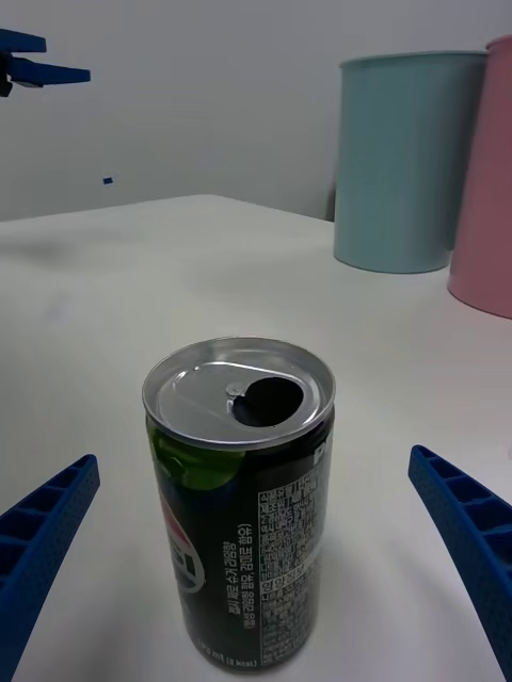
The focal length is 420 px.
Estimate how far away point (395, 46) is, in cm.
186.8
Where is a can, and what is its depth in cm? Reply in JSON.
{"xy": [240, 501], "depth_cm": 10.0}
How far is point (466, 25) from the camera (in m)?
2.09
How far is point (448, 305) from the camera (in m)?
0.41
